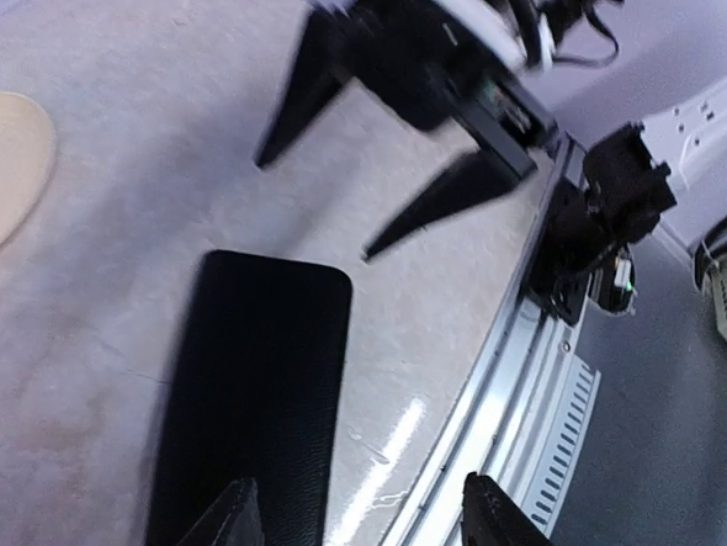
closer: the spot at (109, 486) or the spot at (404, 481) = the spot at (109, 486)
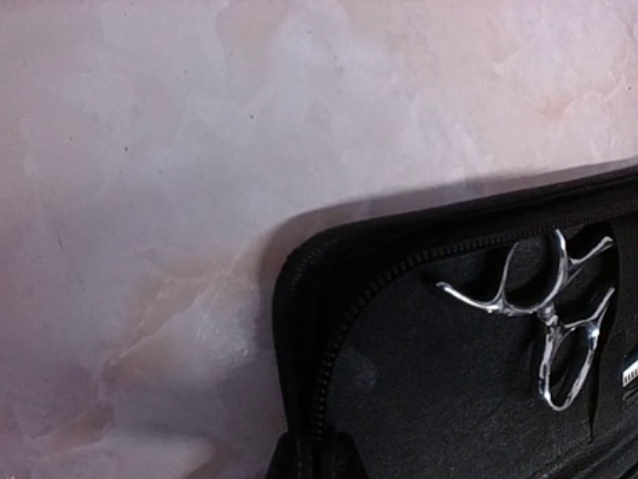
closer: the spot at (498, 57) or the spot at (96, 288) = the spot at (96, 288)
